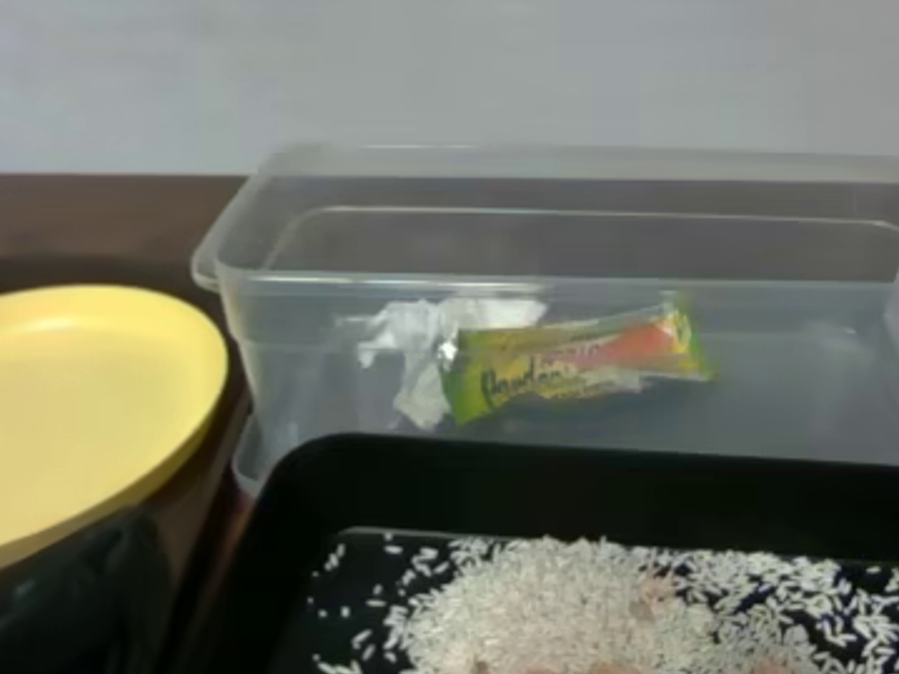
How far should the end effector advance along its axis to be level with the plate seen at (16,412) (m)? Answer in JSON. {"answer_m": 0.236}
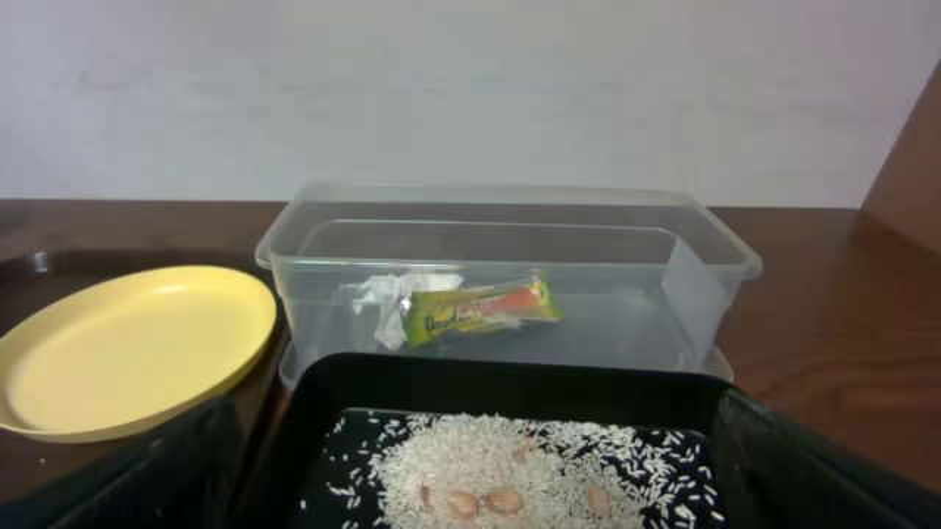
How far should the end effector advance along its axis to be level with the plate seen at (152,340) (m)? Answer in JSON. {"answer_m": 0.236}
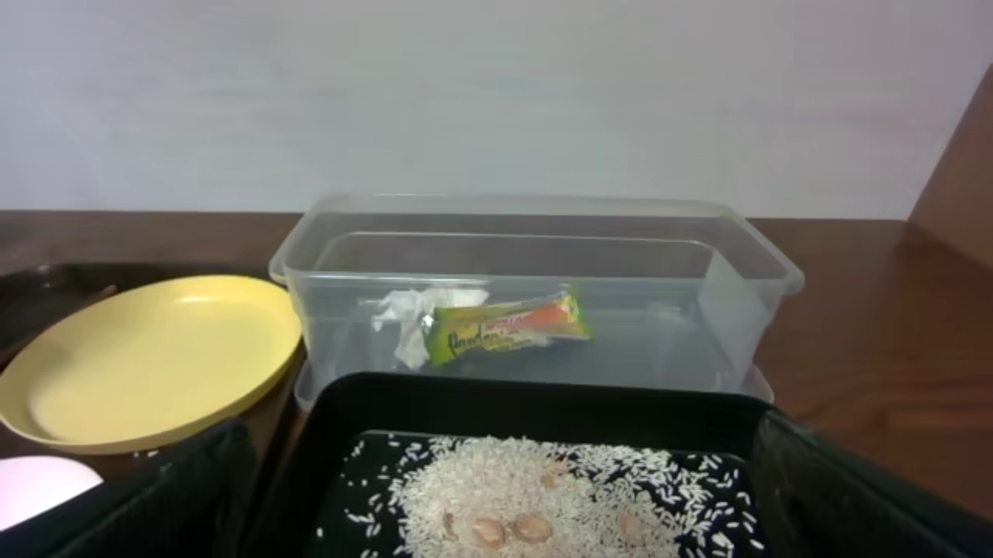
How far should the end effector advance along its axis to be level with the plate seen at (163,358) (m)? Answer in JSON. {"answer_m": 0.236}
